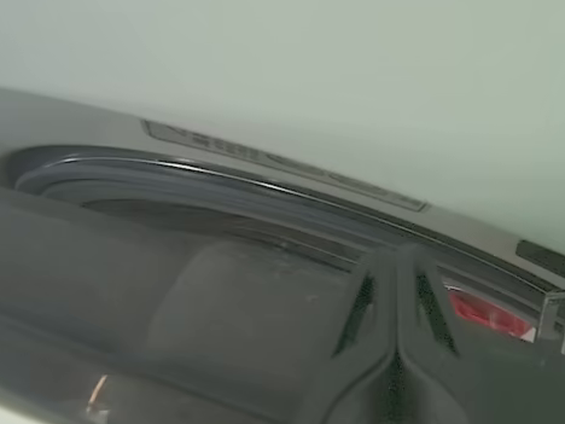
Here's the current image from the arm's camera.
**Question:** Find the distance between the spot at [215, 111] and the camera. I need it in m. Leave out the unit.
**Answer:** 0.105

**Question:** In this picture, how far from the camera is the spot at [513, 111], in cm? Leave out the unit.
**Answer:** 7.3

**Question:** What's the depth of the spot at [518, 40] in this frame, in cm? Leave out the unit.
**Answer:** 6.3

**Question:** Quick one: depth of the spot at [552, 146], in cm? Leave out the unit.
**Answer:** 7.6

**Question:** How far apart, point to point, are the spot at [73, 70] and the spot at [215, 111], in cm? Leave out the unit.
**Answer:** 2.7

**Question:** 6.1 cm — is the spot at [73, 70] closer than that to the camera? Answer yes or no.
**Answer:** no

